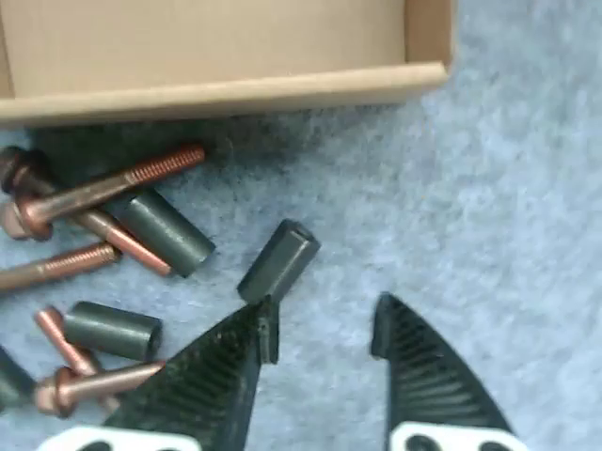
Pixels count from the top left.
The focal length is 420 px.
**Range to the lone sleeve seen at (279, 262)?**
Close to 15.9 cm.

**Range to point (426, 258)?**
Close to 16.9 cm.

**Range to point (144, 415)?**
Close to 8.0 cm.

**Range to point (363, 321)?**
Close to 17.6 cm.

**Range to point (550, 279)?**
Close to 16.9 cm.

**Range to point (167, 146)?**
Close to 16.5 cm.

